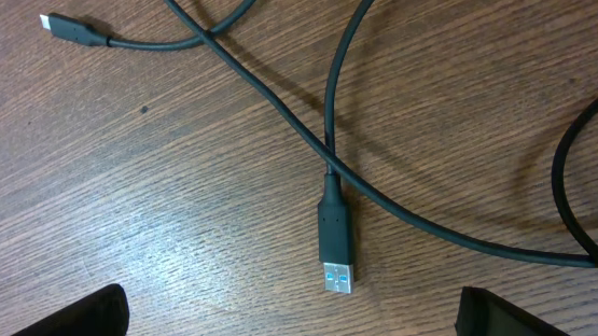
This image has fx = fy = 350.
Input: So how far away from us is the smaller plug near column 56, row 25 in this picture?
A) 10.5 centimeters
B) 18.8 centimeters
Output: B) 18.8 centimeters
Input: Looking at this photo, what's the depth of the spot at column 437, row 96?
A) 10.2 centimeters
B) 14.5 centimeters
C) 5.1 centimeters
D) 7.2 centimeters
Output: B) 14.5 centimeters
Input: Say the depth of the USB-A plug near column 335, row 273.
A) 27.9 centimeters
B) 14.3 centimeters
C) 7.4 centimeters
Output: B) 14.3 centimeters
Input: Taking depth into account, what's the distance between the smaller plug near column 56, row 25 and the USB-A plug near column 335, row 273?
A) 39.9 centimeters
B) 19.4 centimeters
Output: B) 19.4 centimeters
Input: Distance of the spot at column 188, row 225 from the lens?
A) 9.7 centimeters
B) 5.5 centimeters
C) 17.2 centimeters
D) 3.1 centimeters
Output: C) 17.2 centimeters
